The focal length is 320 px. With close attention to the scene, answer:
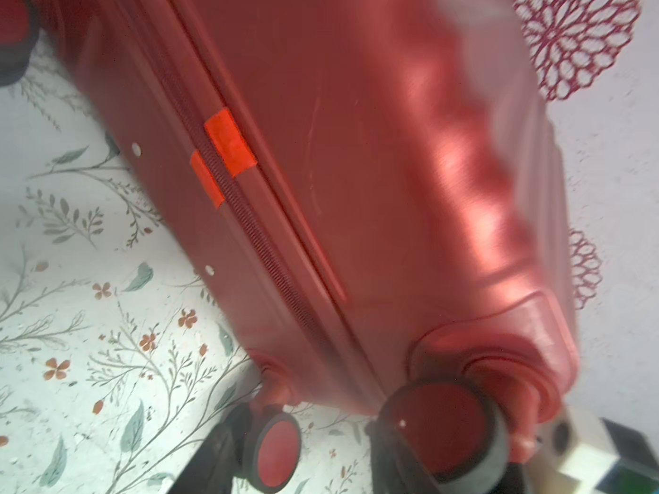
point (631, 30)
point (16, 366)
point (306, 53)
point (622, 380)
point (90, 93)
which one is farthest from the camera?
point (622, 380)

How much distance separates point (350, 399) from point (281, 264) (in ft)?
0.349

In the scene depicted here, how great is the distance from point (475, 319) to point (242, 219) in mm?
131

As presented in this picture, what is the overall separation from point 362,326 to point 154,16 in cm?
18.2

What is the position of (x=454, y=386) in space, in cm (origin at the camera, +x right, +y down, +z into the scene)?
(5.6, 6.0, 14.7)

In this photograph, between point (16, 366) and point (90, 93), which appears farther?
point (90, 93)

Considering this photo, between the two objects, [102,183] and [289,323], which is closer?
[289,323]

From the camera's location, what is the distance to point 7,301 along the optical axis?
0.603 ft

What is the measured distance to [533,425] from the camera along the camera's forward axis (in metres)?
0.143

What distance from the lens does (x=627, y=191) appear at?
1.723 ft

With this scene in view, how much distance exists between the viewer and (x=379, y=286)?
0.165m

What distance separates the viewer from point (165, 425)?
0.756ft

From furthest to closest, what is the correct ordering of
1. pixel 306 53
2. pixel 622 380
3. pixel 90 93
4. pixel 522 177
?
pixel 622 380 > pixel 90 93 > pixel 522 177 > pixel 306 53

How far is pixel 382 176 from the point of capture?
14.0 cm

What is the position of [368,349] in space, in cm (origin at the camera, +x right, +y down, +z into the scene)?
(2.2, 5.8, 19.0)

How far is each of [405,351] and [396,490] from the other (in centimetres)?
11.5

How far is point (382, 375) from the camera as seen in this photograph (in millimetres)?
196

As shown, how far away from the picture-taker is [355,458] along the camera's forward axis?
366 mm

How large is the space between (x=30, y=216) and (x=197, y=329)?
0.137 meters

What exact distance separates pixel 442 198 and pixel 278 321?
0.445ft

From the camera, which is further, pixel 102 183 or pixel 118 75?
pixel 102 183

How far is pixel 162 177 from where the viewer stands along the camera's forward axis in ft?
0.728

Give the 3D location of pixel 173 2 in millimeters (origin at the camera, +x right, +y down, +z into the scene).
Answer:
(-72, -106, 146)
